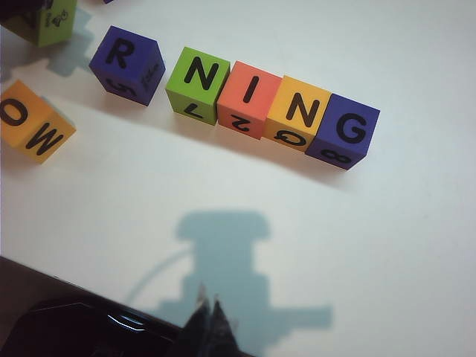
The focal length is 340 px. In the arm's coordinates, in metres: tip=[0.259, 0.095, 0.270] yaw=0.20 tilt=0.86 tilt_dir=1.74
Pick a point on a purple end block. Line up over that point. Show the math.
Purple end block: at (126, 63)
Going straight down, the gripper lands at: (224, 292)
Offset right in the image ≈ -0.104 m
Offset up in the image ≈ 0.213 m
Image right, in the arm's axes = (cos(yaw), sin(yaw)) = (cos(0.20), sin(0.20)) = (0.980, 0.199)
Image up, in the arm's axes = (-sin(yaw), cos(yaw)) = (-0.199, 0.980)
Move = offset right × image right + offset up × image up = -0.104 × (0.980, 0.199) + 0.213 × (-0.199, 0.980) = (-0.144, 0.188) m
New position = tip + move = (0.259, 0.095) + (-0.144, 0.188) = (0.115, 0.283) m
Distance to move = √((-0.144)² + 0.188²) = 0.237 m
Already lined up (within 0.02 m)? 0.237 ≥ 0.02, so no
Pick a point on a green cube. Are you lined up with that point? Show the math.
Green cube: at (201, 74)
Going straight down, the gripper lands at: (224, 292)
Offset right in the image ≈ -0.030 m
Offset up in the image ≈ 0.206 m
Image right, in the arm's axes = (cos(yaw), sin(yaw)) = (cos(0.20), sin(0.20)) = (0.980, 0.199)
Image up, in the arm's axes = (-sin(yaw), cos(yaw)) = (-0.199, 0.980)
Move = offset right × image right + offset up × image up = -0.030 × (0.980, 0.199) + 0.206 × (-0.199, 0.980) = (-0.070, 0.196) m
New position = tip + move = (0.259, 0.095) + (-0.070, 0.196) = (0.189, 0.291) m
Distance to move = √((-0.070)² + 0.196²) = 0.208 m
Lined up (within 0.02 m)? 0.208 ≥ 0.02, so no
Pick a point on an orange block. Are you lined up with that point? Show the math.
Orange block: at (250, 88)
Going straight down, the gripper lands at: (224, 292)
Offset right in the image ≈ 0.020 m
Offset up in the image ≈ 0.192 m
Image right, in the arm's axes = (cos(yaw), sin(yaw)) = (cos(0.20), sin(0.20)) = (0.980, 0.199)
Image up, in the arm's axes = (-sin(yaw), cos(yaw)) = (-0.199, 0.980)
Move = offset right × image right + offset up × image up = 0.020 × (0.980, 0.199) + 0.192 × (-0.199, 0.980) = (-0.019, 0.192) m
New position = tip + move = (0.259, 0.095) + (-0.019, 0.192) = (0.240, 0.287) m
Distance to move = √((-0.019)² + 0.192²) = 0.193 m
Lined up (within 0.02 m)? 0.193 ≥ 0.02, so no
